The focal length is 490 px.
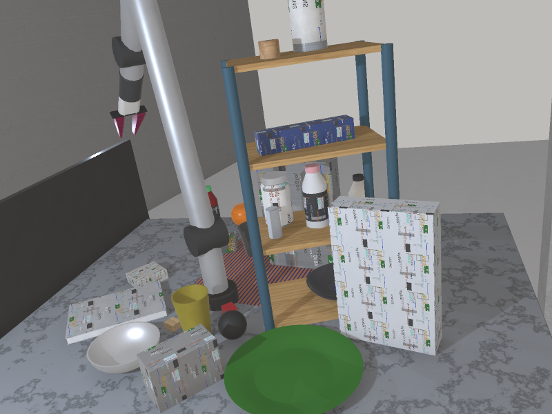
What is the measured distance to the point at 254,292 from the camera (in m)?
1.169

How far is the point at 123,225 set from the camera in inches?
62.92

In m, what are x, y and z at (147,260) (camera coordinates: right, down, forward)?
(-0.375, 0.156, 1.419)

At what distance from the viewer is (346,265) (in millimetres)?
901

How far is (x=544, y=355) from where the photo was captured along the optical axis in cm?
84.8

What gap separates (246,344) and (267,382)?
0.105m

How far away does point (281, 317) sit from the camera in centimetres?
103.8

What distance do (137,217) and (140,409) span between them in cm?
91.6

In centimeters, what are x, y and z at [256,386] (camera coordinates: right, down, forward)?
(-3.5, 31.9, 86.6)

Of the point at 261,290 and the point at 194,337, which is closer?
the point at 194,337

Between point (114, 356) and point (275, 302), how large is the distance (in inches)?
14.02

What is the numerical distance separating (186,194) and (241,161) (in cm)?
22.8

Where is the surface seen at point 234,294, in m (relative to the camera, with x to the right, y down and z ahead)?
(-0.095, 0.204, 1.128)

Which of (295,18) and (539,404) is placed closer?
(539,404)

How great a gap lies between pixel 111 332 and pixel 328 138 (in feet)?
1.988

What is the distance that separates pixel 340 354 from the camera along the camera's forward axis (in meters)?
0.905

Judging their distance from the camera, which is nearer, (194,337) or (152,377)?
(152,377)

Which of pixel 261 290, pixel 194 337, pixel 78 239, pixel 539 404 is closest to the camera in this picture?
pixel 539 404

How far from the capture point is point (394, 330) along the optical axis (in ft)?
2.969

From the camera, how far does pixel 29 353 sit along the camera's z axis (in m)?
1.059

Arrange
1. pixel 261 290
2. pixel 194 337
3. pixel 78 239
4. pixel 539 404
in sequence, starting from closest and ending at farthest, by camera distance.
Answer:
pixel 539 404
pixel 194 337
pixel 261 290
pixel 78 239

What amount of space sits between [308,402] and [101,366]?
1.295 feet

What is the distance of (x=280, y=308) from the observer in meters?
1.071
